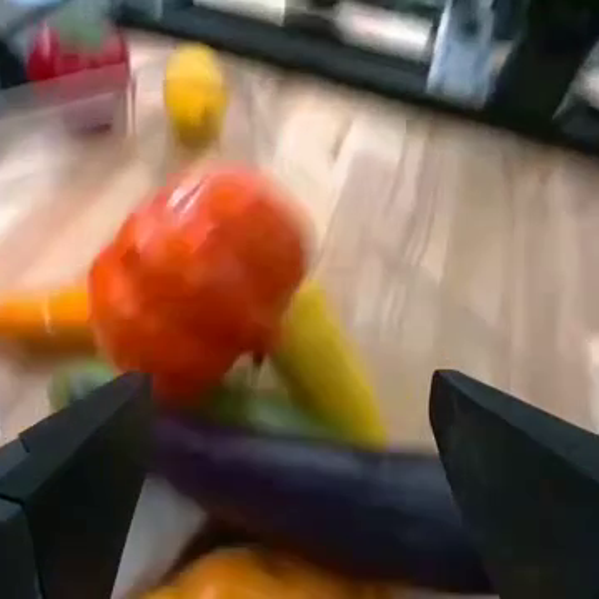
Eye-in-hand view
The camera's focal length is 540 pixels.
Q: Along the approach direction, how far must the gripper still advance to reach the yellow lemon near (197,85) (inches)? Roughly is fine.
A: 12 inches.
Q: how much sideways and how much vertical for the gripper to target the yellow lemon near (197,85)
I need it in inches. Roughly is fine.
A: 2 inches to the left / 3 inches up.
